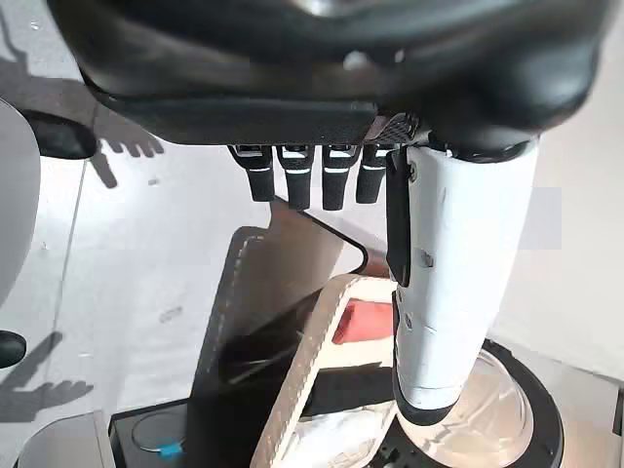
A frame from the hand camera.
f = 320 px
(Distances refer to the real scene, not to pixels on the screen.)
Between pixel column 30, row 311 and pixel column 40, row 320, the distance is 2.4 centimetres.
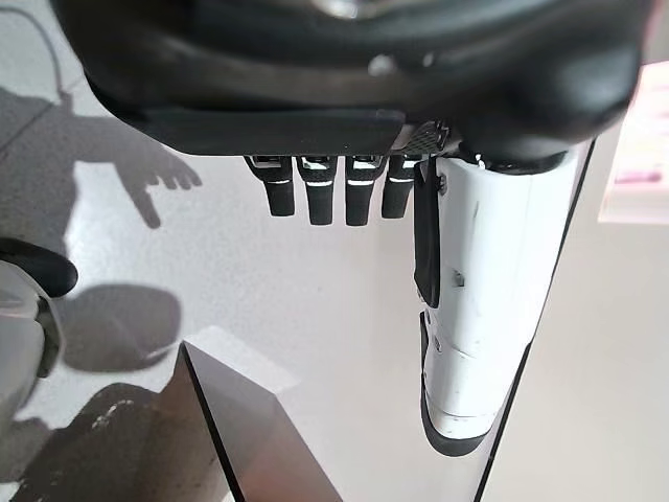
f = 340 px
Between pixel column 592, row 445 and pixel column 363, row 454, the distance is 84.3 centimetres.
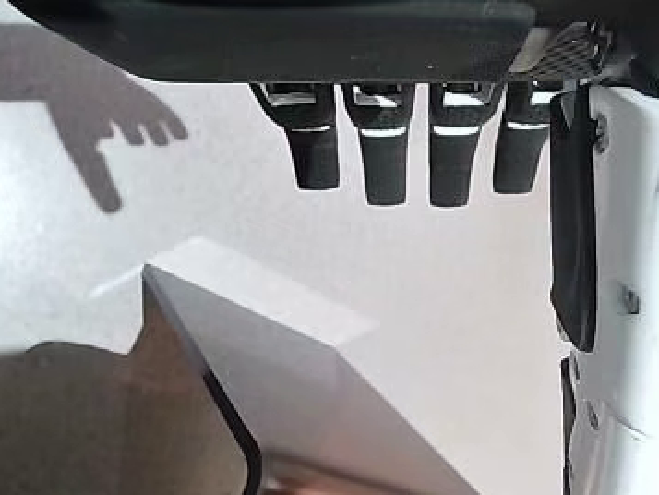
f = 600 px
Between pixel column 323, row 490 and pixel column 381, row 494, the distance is 5.5 centimetres.
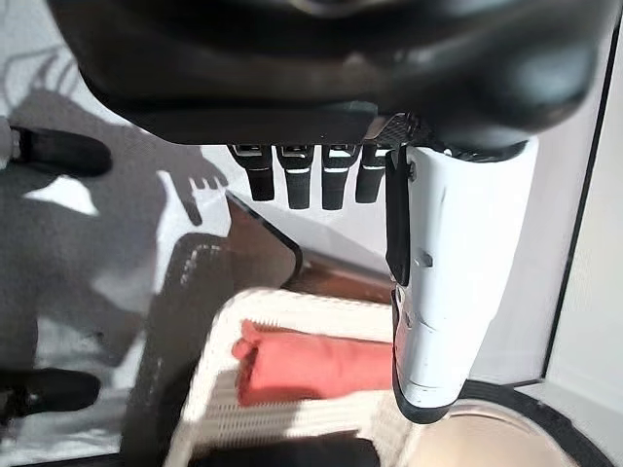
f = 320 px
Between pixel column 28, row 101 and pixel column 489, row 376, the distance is 151.4 centimetres.
